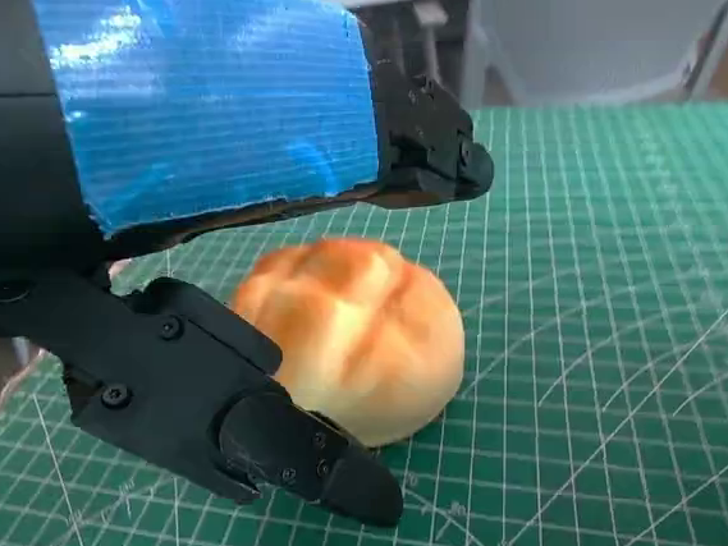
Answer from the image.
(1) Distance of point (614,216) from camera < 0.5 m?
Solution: yep
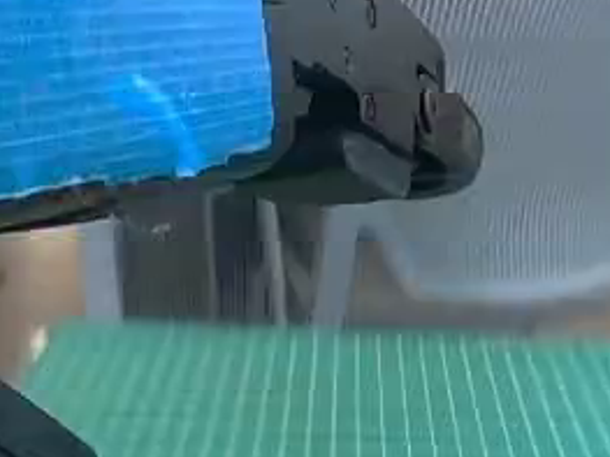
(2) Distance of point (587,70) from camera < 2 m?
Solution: yep
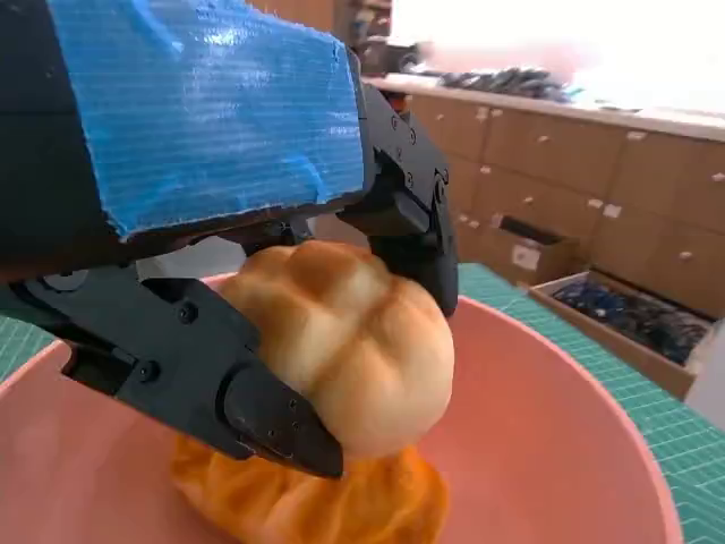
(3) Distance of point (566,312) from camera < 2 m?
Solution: yep
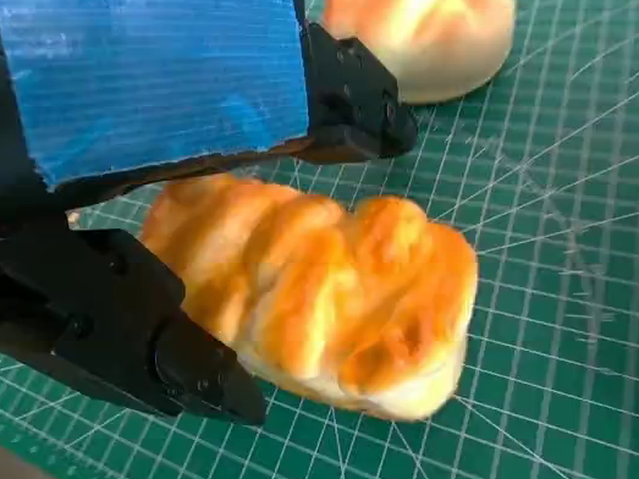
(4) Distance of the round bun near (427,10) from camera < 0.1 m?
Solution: nope
